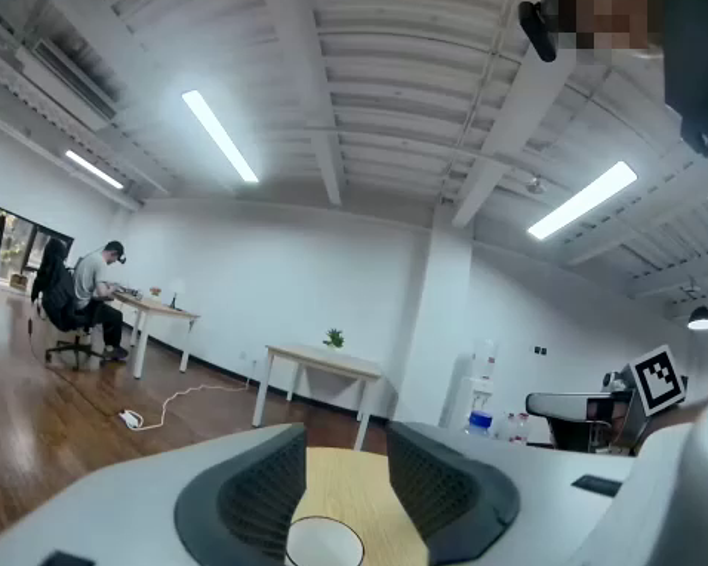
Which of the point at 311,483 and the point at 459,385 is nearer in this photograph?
the point at 311,483

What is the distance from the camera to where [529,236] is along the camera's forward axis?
279.8cm

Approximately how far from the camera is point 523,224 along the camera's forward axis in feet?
8.979

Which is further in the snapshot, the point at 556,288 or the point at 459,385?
the point at 556,288

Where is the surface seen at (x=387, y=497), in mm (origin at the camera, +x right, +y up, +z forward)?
(72, -437, 339)

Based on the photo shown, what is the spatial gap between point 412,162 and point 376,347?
2211mm

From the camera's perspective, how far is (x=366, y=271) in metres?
2.883

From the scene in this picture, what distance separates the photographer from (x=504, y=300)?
2654 mm

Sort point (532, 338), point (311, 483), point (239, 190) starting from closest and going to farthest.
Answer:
1. point (311, 483)
2. point (532, 338)
3. point (239, 190)

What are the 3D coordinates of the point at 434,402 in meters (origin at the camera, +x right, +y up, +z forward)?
(0.953, -1.375, 2.312)

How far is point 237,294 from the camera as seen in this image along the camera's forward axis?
9.751 ft

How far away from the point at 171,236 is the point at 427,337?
14.598ft

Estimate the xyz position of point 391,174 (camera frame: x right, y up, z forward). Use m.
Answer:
(0.464, 1.355, 2.669)

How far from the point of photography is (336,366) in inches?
67.56

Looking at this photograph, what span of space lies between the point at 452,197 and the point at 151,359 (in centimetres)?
441.0

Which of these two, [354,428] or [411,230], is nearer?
[354,428]

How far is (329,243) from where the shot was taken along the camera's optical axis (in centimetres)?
301.4

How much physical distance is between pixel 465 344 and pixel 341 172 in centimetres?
263.6

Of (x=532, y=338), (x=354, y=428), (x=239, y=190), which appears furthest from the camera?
(x=239, y=190)

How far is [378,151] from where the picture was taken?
2.358m

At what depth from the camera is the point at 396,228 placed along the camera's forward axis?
298.2cm

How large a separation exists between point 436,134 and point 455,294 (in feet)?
5.745

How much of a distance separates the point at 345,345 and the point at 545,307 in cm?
282.7
